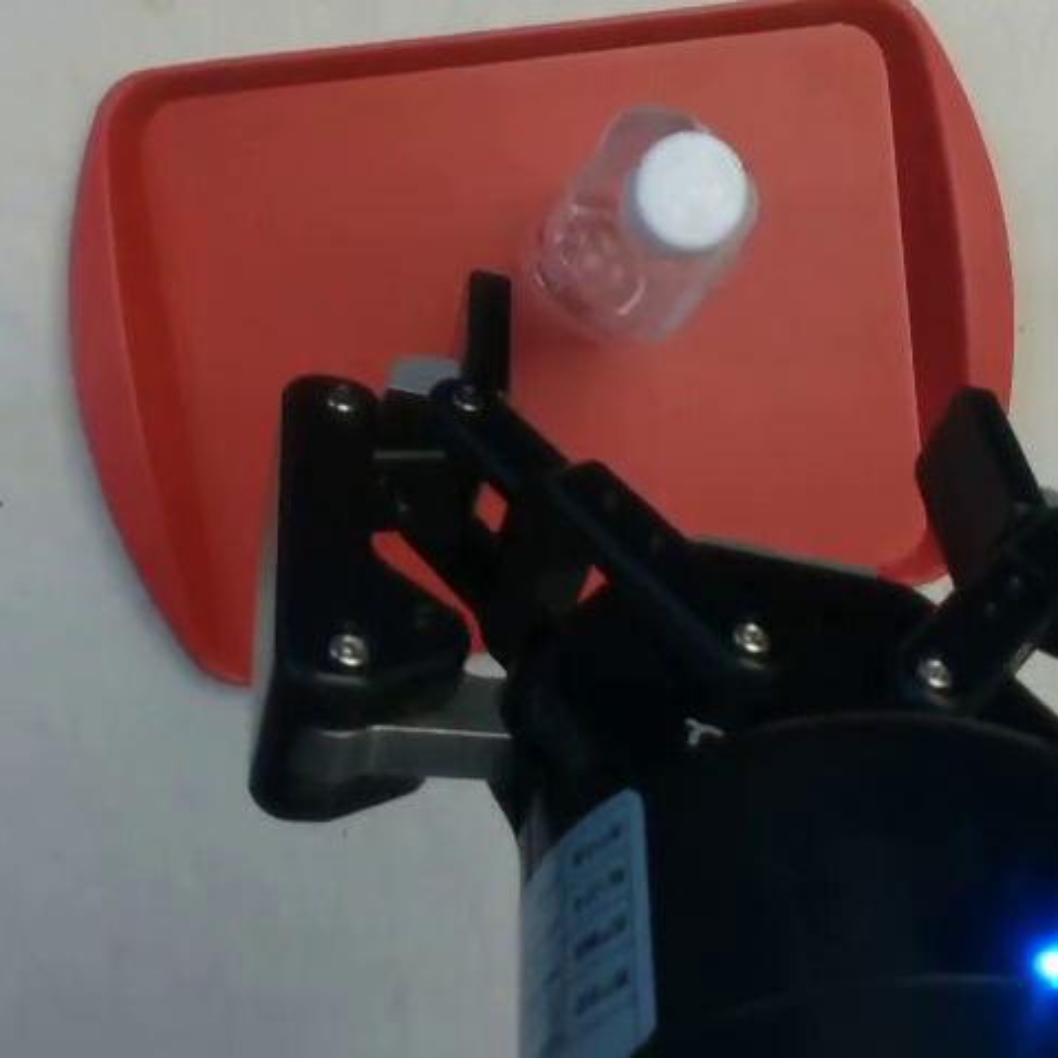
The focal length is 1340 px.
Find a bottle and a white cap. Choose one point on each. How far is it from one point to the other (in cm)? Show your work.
Bottle: at (644, 232), depth ~ 35.6 cm
White cap: at (688, 188), depth ~ 35.1 cm
Difference in the image plane ~ 1.5 cm
Depth difference = 35.6 - 35.1 = 0.5 cm
Straight-line distance = sqrt(difference in the image plane**2 + depth difference**2) = sqrt(1.5**2 + 0.5**2) = 1.6 cm
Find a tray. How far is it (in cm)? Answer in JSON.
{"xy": [287, 214], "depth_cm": 56.9}
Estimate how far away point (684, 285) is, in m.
0.390
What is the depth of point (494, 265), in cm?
58.0
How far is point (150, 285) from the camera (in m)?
0.558
